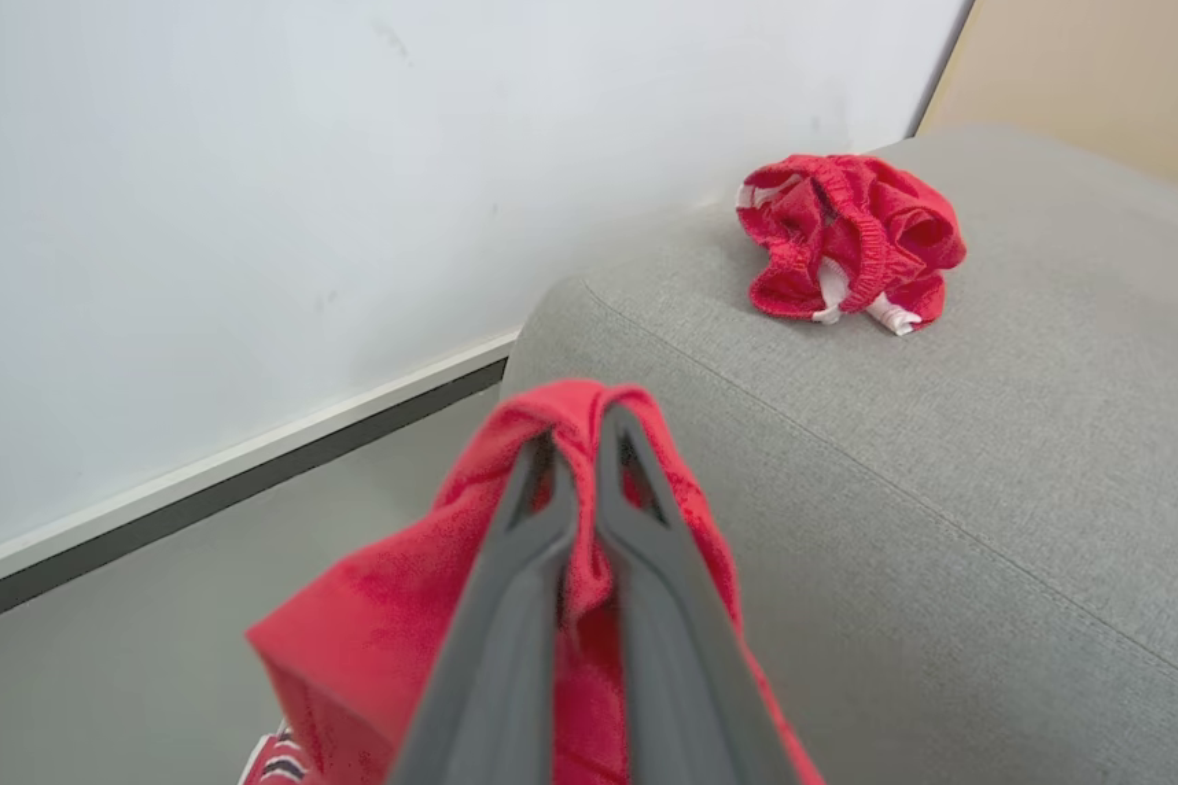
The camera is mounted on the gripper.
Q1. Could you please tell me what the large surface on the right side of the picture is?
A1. It is a grey, fabric-covered piece of furniture, like a sofa or padded bench.

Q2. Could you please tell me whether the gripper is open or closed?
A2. The gripper is closed, with fabric pinched between its fingertips.

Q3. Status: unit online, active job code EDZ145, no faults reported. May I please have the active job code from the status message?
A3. The job code is EDZ145.

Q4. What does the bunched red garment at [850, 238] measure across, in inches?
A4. About 5.7 in.

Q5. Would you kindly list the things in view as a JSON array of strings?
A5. ["gripper fingers", "red garment held by the gripper", "crumpled red garment with white parts", "grey upholstered seat", "white wall", "baseboard", "grey floor", "tan panel"]

